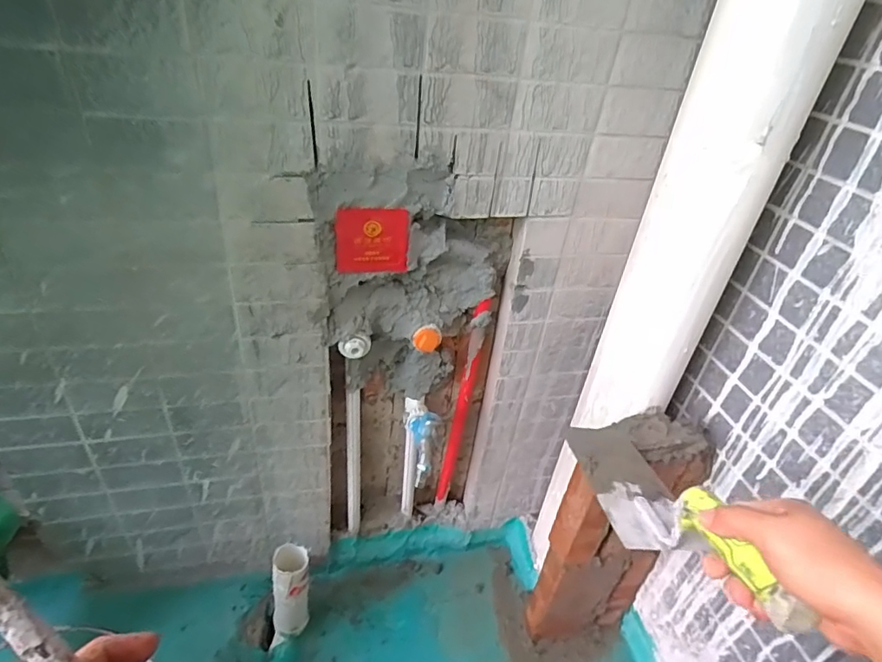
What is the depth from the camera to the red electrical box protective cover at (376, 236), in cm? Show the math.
Edges: (335, 240), (409, 240)
Real span across the view ≈ 8.4 cm
Apparent span = 409 - 335 = 74 px
Focal length ≈ 510 px
Distance = focal length * real span / apparent span = 510 * 8.4 / 74 = 57.9 cm
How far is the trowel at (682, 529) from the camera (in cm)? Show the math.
Edges: (565, 441), (817, 620)
Real span across the view ≈ 28.7 cm
Apparent span = sqrt((817 - 565)^2 + (620 - 441)^2) = 309 px
Distance = focal length * real span / apparent span = 510 * 28.7 / 309 = 47.4 cm
